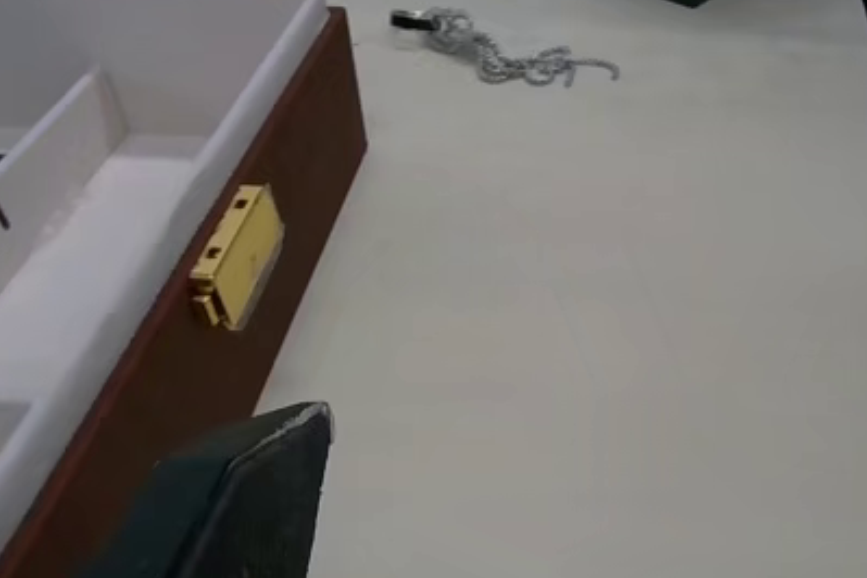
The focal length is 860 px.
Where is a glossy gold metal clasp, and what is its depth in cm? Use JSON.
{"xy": [231, 272], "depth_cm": 18.9}
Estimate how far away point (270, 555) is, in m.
0.080
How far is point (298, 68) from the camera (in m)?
0.242
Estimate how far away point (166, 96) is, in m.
0.289
